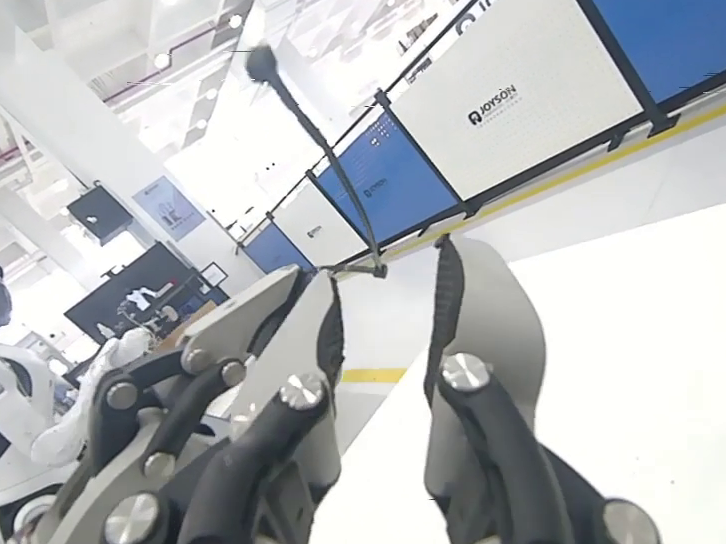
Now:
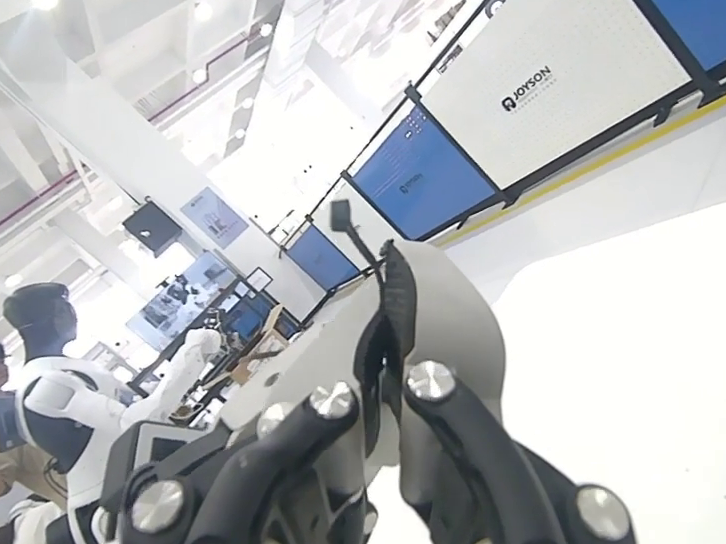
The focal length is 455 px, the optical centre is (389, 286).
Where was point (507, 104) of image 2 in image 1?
[473, 118]
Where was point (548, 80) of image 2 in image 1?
[513, 98]
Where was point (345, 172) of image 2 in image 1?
[309, 172]
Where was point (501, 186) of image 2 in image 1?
[463, 197]
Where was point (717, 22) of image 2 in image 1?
[668, 59]
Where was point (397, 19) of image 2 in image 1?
[369, 26]
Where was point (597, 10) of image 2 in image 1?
[562, 36]
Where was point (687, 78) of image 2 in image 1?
[639, 109]
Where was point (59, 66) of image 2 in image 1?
[7, 34]
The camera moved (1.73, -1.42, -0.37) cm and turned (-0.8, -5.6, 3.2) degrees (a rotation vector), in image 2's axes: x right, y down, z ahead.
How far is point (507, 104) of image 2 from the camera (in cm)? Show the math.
In image 1: (473, 118)
Lens distortion: small
With the camera's turn undone = (473, 118) rotated by (0.8, 5.6, -3.2) degrees = (510, 101)
Parallax in x = 510 − 507 = 3 px, too small to triangulate
Depth ≈ 261.4 cm
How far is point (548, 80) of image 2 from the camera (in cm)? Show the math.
In image 1: (513, 98)
Lens distortion: small
With the camera's turn undone = (513, 98) rotated by (0.8, 5.6, -3.2) degrees = (552, 76)
Parallax in x = 552 − 548 = 4 px, too small to triangulate
Depth ≈ 238.1 cm
